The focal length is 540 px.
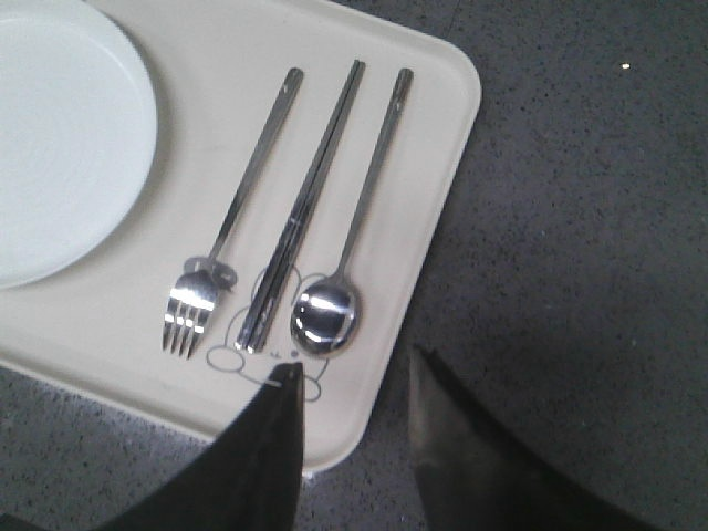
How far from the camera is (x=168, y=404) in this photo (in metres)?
0.301

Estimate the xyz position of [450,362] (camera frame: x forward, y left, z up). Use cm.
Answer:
(31.2, -5.7, -6.3)

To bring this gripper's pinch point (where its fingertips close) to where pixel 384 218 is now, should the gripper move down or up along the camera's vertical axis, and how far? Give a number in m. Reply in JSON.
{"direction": "up", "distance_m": 0.052}

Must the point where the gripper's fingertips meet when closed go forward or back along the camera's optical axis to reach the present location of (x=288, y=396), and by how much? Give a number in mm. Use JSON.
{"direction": "back", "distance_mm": 21}

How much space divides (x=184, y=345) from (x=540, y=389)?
203 mm

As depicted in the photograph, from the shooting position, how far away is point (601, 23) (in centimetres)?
35.0

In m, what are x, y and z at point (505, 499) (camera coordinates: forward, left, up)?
(0.066, -0.019, -0.030)

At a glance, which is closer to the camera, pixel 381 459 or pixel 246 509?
pixel 246 509

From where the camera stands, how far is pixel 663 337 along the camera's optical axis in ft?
1.042

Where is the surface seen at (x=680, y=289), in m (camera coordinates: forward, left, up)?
(0.323, -0.194, -0.021)

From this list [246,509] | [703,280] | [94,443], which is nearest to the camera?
[246,509]

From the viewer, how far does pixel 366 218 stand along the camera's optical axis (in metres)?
0.324

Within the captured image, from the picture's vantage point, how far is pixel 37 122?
0.325m

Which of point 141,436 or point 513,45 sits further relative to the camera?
point 513,45

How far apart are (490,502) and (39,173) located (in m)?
0.330

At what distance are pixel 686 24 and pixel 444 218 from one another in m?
0.205

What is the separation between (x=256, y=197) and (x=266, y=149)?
0.030 meters

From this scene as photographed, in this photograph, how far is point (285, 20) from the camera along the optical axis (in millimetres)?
342

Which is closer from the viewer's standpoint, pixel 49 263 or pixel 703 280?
pixel 49 263

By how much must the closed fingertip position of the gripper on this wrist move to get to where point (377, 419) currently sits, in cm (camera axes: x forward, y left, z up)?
(19.0, -1.2, -6.2)

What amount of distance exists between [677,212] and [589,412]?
0.131 m

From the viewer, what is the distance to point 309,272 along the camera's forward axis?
31.8 centimetres

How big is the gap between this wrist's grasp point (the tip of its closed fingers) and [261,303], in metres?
0.201

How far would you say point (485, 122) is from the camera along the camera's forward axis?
1.108ft

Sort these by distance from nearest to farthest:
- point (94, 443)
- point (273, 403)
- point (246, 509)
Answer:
point (246, 509), point (273, 403), point (94, 443)

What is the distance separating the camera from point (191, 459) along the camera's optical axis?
0.985 feet

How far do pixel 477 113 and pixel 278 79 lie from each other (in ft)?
0.410
